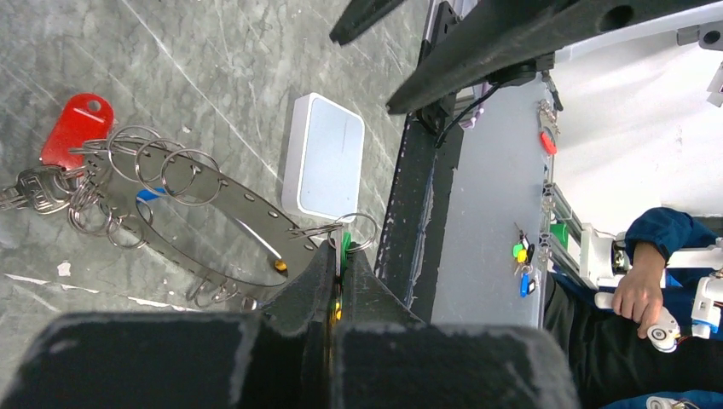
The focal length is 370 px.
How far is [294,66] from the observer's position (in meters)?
0.327

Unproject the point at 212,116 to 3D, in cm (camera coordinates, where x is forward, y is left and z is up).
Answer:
(27.0, 10.9, 6.7)

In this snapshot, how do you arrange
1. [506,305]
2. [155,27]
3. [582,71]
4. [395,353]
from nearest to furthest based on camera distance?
[395,353] < [155,27] < [506,305] < [582,71]

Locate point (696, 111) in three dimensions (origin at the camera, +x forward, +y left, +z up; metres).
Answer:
(1.210, -1.115, 0.318)

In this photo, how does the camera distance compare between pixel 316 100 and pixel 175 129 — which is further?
pixel 316 100

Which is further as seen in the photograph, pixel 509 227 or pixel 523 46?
pixel 509 227

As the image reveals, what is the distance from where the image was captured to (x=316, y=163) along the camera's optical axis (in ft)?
1.026

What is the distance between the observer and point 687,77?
3.549ft

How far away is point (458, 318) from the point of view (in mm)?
512

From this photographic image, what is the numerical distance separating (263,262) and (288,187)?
0.064 m

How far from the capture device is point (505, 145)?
0.672 metres

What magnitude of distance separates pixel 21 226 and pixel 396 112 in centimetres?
20.2

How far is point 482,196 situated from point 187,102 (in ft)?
1.520

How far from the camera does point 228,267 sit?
274mm

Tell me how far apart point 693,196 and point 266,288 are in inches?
83.46

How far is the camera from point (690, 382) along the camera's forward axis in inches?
33.72

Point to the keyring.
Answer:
(205, 230)

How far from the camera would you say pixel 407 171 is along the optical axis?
0.446 m
